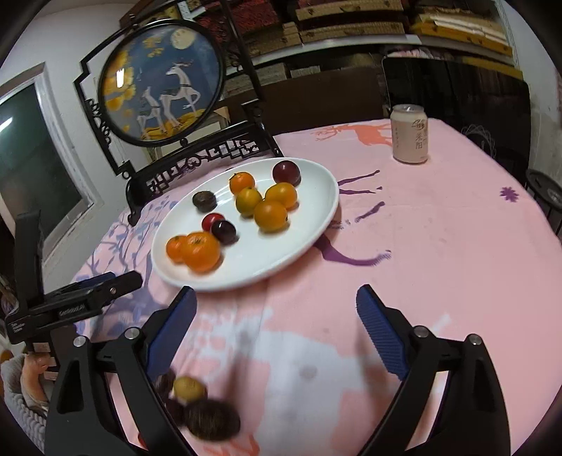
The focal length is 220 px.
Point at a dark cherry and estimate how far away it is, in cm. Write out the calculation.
Pixel: (223, 230)
Edges: (215, 221), (234, 241)
Span in pixels = sqrt((234 - 215)^2 + (241 - 221)^2) = 28 px
Physical span: about 3.4 cm
Depth = focal length * physical span / span in pixels = 220 * 3.4 / 28 = 26.7 cm
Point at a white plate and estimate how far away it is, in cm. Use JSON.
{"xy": [258, 255], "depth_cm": 23.4}
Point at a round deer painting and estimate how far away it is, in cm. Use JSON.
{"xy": [161, 81], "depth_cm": 33.5}
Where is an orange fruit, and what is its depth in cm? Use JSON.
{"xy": [200, 247], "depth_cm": 21.8}
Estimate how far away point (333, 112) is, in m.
0.964
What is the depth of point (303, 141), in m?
0.483
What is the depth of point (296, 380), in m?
0.130
